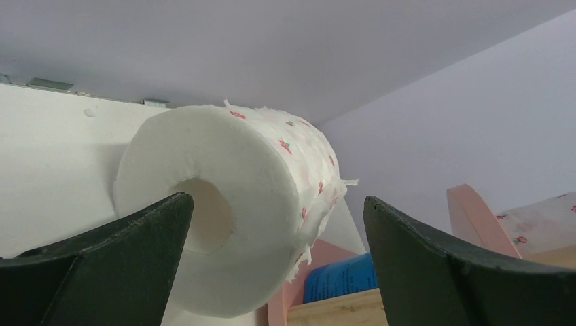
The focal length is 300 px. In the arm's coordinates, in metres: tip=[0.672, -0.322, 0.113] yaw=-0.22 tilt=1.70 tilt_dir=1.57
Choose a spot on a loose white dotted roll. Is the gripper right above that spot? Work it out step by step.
Loose white dotted roll: pixel (265, 176)
Spot straight below the gripper: (276, 200)
Gap right in the picture ≈ -0.024 m
Gap up in the picture ≈ -0.013 m (measured in the arm's xy plane; from this camera angle, the point appears above the landing spot)
Picture right, in the arm's axes = (cos(yaw), sin(yaw)) = (cos(-0.22), sin(-0.22)) = (0.976, -0.218)
Picture up, in the arm's axes = (-sin(yaw), cos(yaw)) = (0.218, 0.976)
Move = gap right × picture right + gap up × picture up = -0.024 × (0.976, -0.218) + (-0.013) × (0.218, 0.976) = (-0.026, -0.007) m
Target = tip + move = (0.672, -0.322) + (-0.026, -0.007) = (0.646, -0.329) m
Length of the move = √((-0.026)² + (-0.007)²) = 0.027 m
Lined up (within 0.02 m)? 0.027 ≥ 0.02, so no
